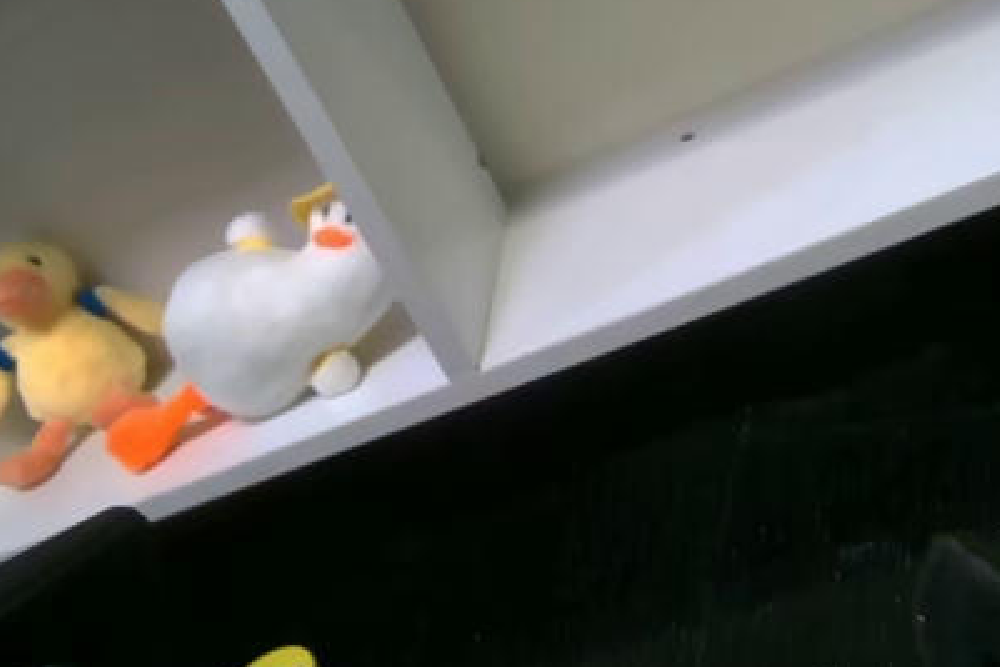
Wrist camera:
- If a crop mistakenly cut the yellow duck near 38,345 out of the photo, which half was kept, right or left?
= right
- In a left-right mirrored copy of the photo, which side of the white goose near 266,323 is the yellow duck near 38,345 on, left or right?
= right
